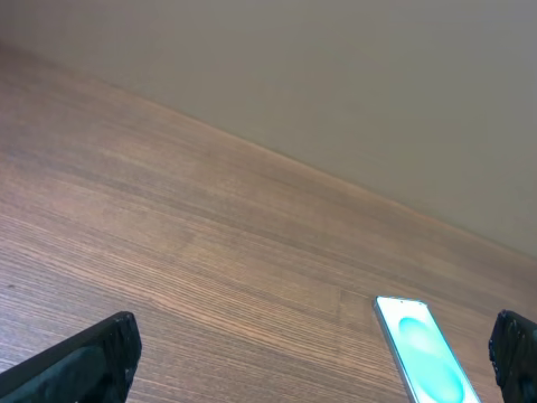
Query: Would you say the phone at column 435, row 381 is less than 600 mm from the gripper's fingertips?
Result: Yes
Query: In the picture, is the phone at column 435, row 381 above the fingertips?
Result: No
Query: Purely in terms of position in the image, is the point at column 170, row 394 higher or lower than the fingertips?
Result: Lower
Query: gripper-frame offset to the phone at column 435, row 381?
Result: Right: 108 mm, down: 220 mm, forward: 154 mm
